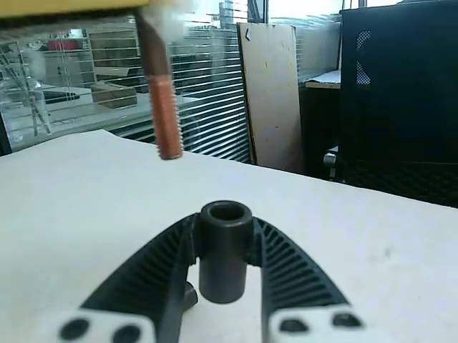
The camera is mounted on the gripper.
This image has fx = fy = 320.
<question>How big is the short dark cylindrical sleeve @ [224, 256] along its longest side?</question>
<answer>~1.6 inches.</answer>
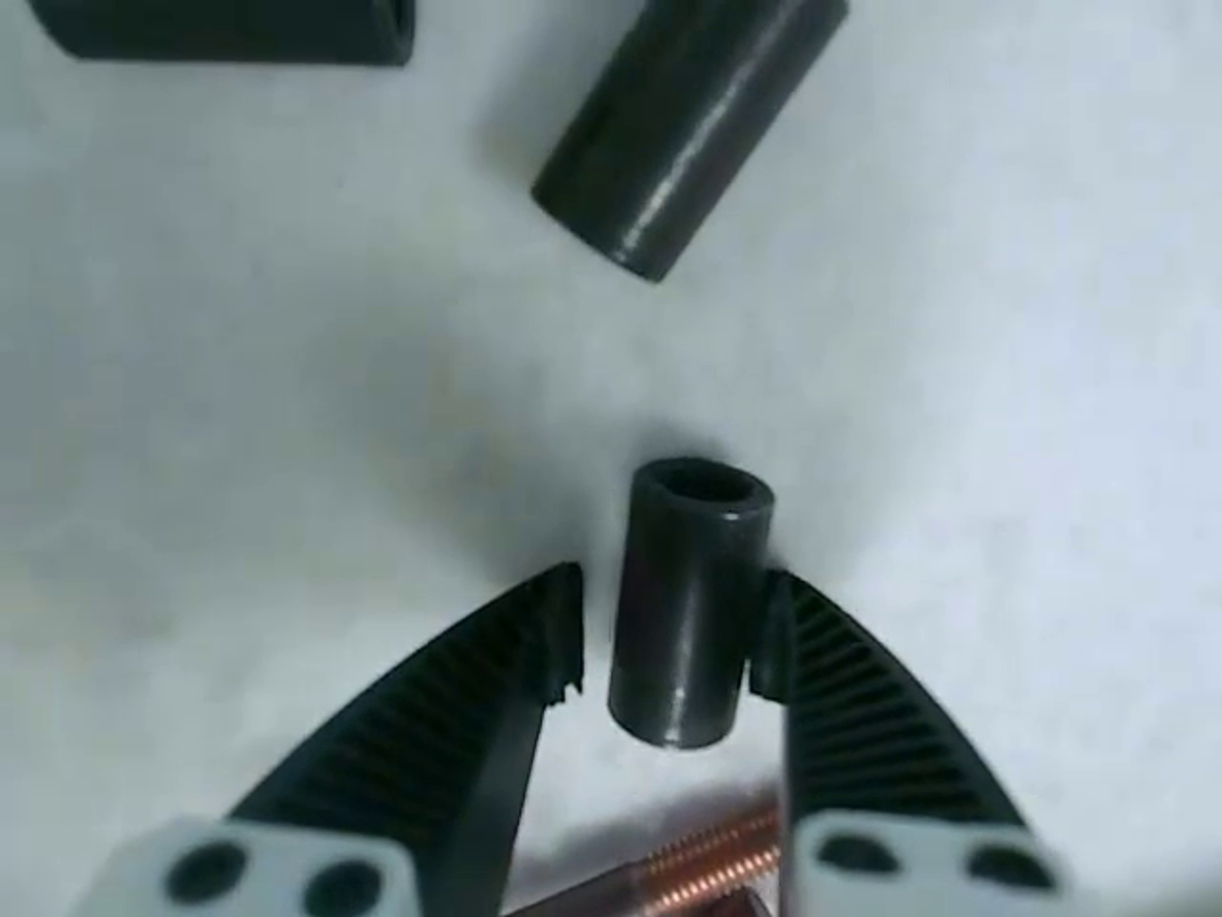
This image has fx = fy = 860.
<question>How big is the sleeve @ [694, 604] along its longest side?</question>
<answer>~1.6 inches.</answer>
